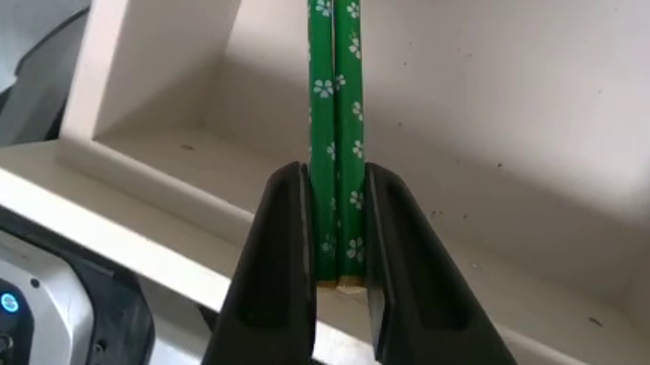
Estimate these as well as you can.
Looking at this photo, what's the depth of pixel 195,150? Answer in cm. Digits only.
30.7
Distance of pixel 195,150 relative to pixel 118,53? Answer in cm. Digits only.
7.7
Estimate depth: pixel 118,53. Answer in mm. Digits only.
252
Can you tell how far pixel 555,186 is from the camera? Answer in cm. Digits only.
34.1
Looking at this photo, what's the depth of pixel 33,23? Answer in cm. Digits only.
78.5
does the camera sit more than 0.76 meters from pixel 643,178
No.
